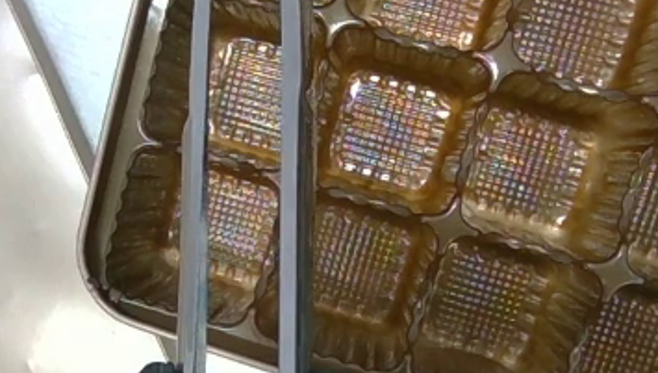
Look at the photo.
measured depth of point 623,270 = 244 mm
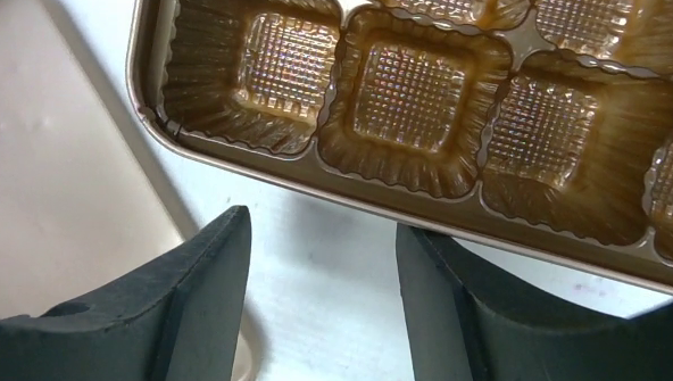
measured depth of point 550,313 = 72 mm
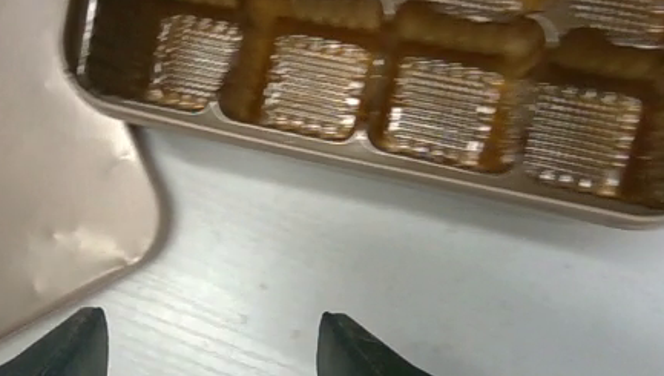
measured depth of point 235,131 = 188 mm
